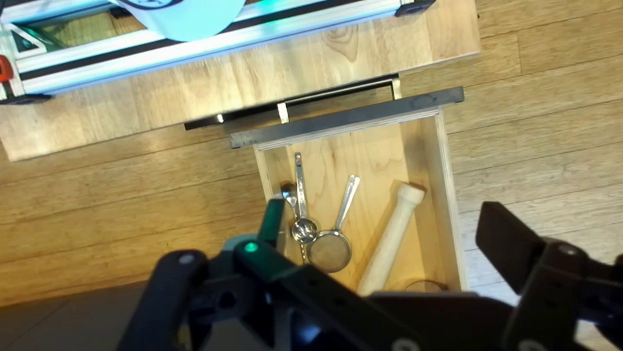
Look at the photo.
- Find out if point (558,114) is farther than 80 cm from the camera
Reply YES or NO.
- YES
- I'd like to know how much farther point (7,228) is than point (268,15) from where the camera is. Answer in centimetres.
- Roughly 97.6 cm farther from the camera.
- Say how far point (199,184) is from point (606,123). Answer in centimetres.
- 134.5 cm
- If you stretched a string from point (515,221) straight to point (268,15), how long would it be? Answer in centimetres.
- About 33.7 cm.
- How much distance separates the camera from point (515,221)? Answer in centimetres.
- Its depth is about 13.8 cm.
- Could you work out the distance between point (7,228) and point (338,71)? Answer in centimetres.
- I'd say 155.1 cm.
